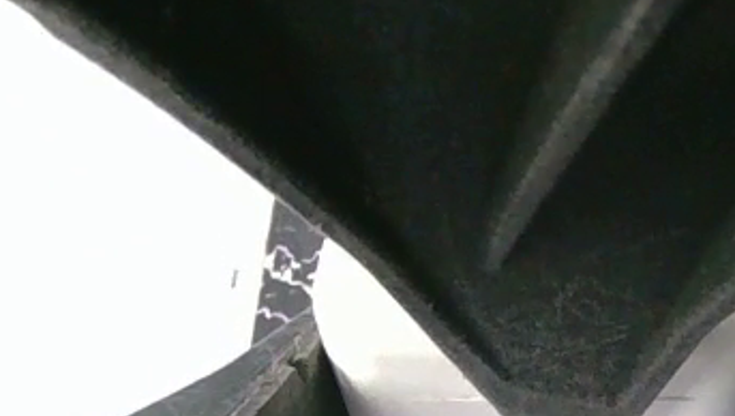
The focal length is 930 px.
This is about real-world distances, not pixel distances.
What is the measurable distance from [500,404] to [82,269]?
61.1 centimetres

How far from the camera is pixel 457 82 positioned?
0.08m

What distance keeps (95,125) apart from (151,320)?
14.4cm

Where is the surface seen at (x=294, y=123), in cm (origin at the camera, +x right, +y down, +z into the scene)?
(-0.5, -0.7, 7.9)

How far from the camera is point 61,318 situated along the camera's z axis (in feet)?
2.24

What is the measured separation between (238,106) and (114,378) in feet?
2.17

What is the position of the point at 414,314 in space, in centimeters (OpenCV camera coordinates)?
(0.5, 1.1, 9.4)

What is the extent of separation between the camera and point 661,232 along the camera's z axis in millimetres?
85

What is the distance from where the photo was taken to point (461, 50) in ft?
0.26

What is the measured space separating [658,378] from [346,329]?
37mm

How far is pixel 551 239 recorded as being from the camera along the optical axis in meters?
0.09

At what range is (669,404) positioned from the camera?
109mm

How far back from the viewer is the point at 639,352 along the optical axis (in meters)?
0.10

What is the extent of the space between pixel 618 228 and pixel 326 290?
41mm

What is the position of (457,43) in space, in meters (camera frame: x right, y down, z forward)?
(0.008, -0.014, 0.078)

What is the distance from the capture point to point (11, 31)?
64.9 cm

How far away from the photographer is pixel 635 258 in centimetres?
8.8

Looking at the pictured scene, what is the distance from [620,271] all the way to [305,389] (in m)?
0.04
